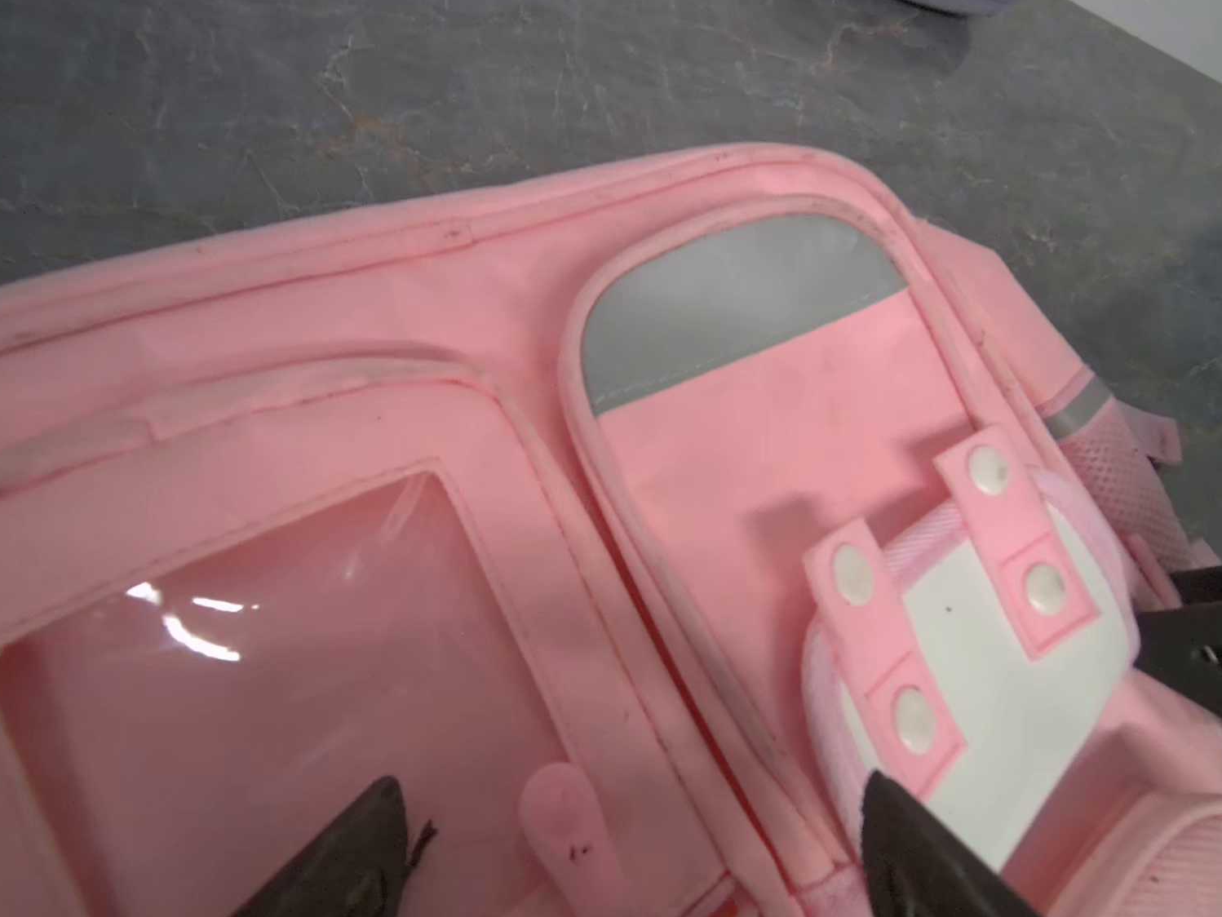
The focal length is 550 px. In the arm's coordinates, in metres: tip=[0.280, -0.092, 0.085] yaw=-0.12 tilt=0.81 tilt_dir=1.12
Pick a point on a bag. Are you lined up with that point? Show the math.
Bag: pixel (590, 469)
Where the gripper would land if lowered vertically: (612, 793)
Error right in the image ≈ -0.006 m
Error up in the image ≈ 0.060 m
Image right, in the arm's axes = (cos(yaw), sin(yaw)) = (cos(-0.12), sin(-0.12)) = (0.993, -0.120)
Image up, in the arm's axes = (-sin(yaw), cos(yaw)) = (0.120, 0.993)
Move = error right × image right + error up × image up = -0.006 × (0.993, -0.120) + 0.060 × (0.120, 0.993) = (0.001, 0.060) m
Goal = tip + move = (0.280, -0.092) + (0.001, 0.060) = (0.281, -0.032) m
Distance to move = √(0.001² + 0.060²) = 0.060 m
Lined up (within 0.02 m)? 0.060 ≥ 0.02, so no
